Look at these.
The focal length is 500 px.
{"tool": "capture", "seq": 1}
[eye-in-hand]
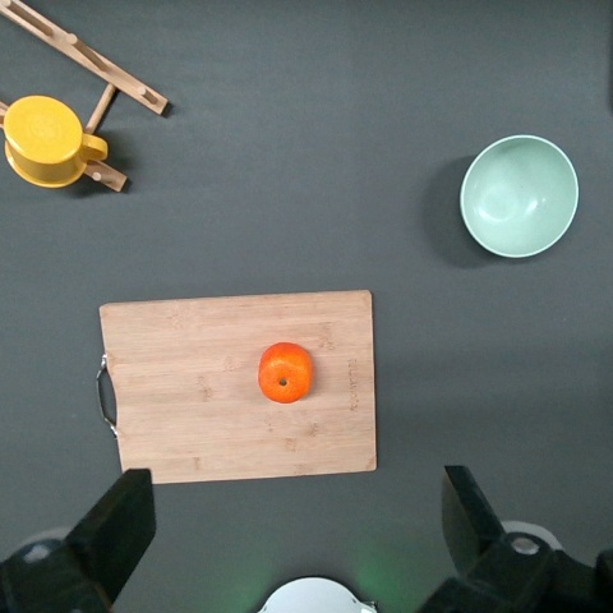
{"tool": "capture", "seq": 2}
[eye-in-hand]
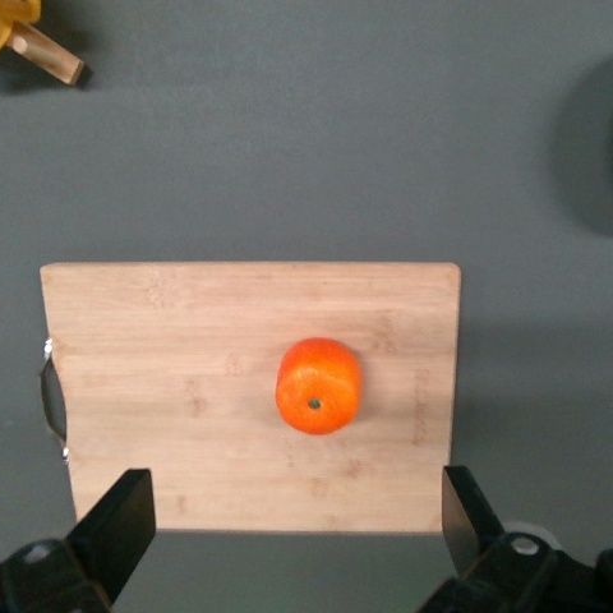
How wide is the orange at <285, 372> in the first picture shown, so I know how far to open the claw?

Around 0.063 m, I'd say.

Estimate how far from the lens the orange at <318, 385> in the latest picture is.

The orange at <318, 385> in the latest picture sits about 0.351 m away.

